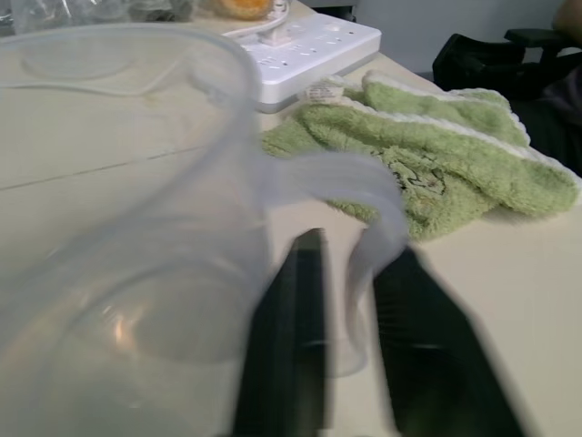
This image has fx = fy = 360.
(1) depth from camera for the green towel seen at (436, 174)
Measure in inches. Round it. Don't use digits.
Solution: Nine inches.
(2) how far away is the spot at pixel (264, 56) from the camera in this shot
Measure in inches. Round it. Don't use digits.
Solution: Thirteen inches.
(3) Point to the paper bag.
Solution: Not in frame.
